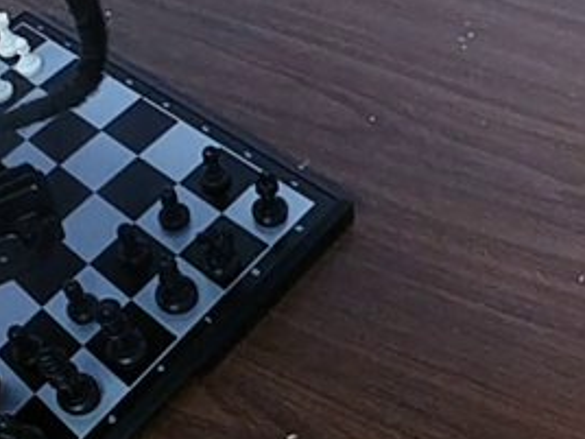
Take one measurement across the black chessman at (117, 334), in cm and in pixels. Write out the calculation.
Real size ≈ 3.0 cm
Edge pixels: (98, 309), (139, 363)
Size in the image = √((139 − 98)² + (363 − 309)²) = 68 px
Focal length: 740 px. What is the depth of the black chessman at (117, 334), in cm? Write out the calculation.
Depth = focal length × real size ÷ size in the image = 740 × 3.0 ÷ 68 = 32.6 cm
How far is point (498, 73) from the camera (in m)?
0.44
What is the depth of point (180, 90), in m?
0.44
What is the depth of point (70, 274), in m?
0.34
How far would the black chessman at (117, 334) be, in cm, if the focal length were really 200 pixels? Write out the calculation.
Depth = focal length × real size ÷ size in the image = 200 × 3.0 ÷ 68 = 8.8 cm
